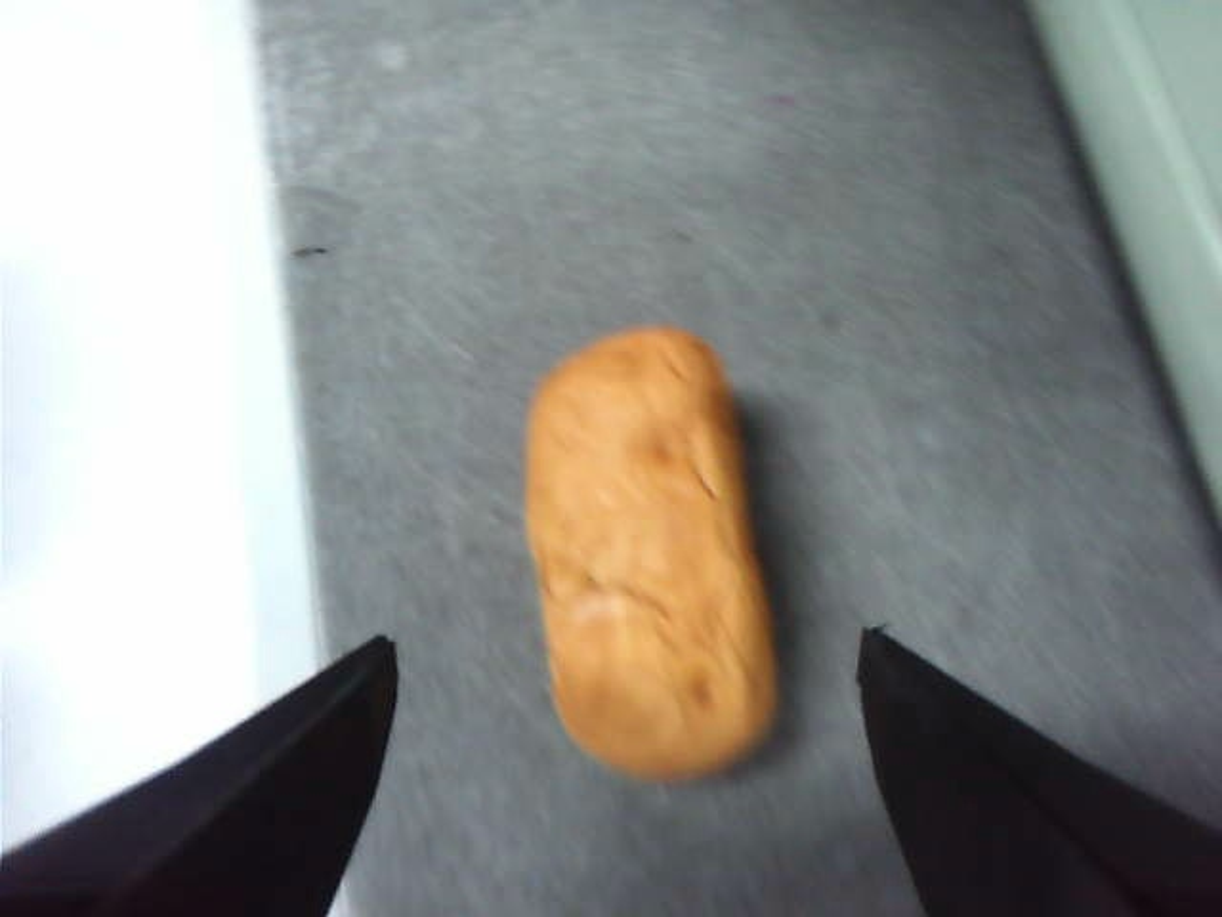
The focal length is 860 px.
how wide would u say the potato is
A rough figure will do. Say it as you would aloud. Forty-five millimetres.
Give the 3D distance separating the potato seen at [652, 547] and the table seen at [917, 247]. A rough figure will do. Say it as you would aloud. One hundred twenty-eight millimetres.
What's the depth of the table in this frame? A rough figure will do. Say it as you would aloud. Two hundred thirty-nine millimetres.
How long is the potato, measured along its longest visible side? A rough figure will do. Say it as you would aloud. Ninety-four millimetres.
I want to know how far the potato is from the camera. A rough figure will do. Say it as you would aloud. One hundred sixty-eight millimetres.
